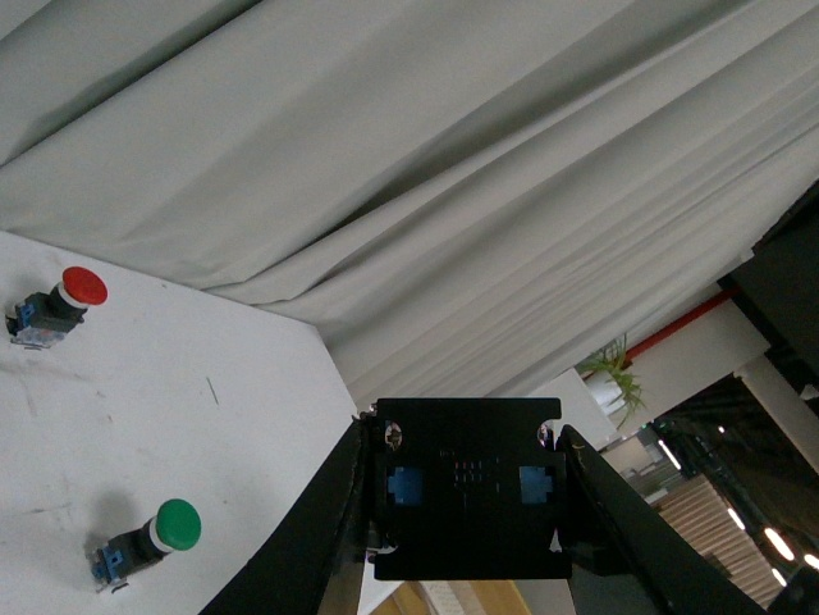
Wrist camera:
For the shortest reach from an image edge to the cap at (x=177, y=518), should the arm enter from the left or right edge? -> left
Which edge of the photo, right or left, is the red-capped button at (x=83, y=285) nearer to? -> left
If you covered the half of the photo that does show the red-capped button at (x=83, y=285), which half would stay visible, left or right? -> right
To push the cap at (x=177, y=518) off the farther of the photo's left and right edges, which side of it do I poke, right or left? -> left
